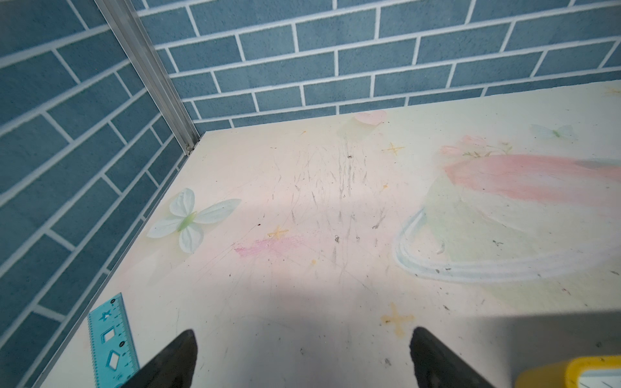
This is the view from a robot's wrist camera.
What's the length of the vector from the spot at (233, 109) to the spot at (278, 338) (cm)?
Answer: Around 39.4 cm, point to point.
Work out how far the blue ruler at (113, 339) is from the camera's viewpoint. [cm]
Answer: 19.1 cm or so.
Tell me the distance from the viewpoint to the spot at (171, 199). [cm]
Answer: The camera is 31.1 cm from the spot at (171, 199).
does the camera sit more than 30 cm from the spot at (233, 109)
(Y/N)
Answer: Y
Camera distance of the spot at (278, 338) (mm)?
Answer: The depth is 170 mm.
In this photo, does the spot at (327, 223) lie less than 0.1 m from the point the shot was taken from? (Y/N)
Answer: N
